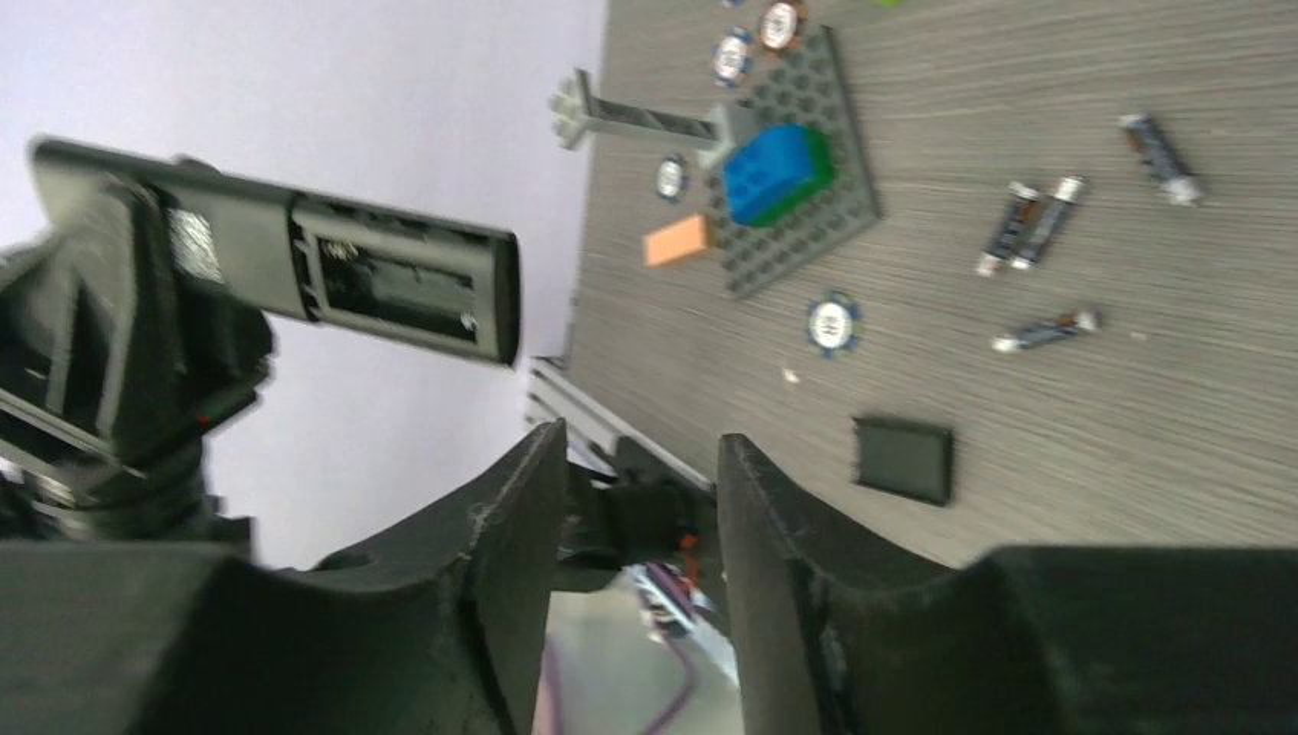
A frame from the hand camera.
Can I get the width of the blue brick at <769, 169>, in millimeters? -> Around 37 millimeters
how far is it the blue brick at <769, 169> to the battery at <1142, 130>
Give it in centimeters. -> Around 17.2 centimeters
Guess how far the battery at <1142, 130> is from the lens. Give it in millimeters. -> Around 253 millimeters
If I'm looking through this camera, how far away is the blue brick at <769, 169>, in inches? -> Around 14.6 inches
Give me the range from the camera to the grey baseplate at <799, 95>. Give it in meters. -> Around 0.401 meters
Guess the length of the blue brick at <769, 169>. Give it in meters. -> Around 0.057 meters
